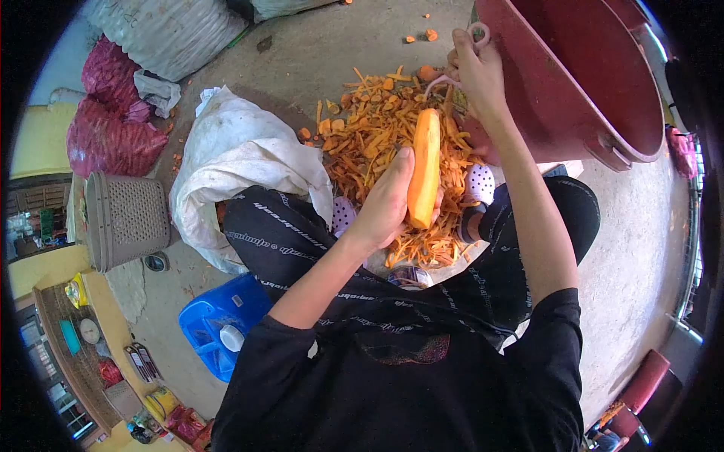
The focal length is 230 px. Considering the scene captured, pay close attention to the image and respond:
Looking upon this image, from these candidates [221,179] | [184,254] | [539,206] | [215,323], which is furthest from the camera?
[184,254]

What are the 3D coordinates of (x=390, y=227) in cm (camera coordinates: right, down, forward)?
(2.9, 0.0, 24.1)

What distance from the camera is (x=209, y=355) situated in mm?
491

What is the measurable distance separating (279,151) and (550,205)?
1.687 feet

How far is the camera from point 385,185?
24.0cm

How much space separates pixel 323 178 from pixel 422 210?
1.285 feet

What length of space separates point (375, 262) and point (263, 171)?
435 mm

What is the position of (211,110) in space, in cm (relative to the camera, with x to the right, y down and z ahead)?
(-55.9, -43.0, 63.9)

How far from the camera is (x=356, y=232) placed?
25.9cm

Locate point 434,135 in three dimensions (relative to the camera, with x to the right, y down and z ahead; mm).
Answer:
(75, -97, 225)

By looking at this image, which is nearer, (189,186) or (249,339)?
(249,339)

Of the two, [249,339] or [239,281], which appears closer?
[249,339]

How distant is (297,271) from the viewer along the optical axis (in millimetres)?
336

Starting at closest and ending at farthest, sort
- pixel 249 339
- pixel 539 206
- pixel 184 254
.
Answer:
pixel 539 206, pixel 249 339, pixel 184 254

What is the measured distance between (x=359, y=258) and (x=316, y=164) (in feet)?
1.17

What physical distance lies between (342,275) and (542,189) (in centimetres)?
26.1

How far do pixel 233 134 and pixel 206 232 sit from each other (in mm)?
332

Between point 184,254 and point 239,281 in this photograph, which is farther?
point 184,254

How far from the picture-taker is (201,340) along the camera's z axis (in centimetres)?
48.3

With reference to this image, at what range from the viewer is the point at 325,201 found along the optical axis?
0.62 metres

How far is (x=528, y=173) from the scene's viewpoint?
201mm

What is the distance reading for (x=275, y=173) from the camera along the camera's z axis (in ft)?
1.58

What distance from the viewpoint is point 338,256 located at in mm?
270
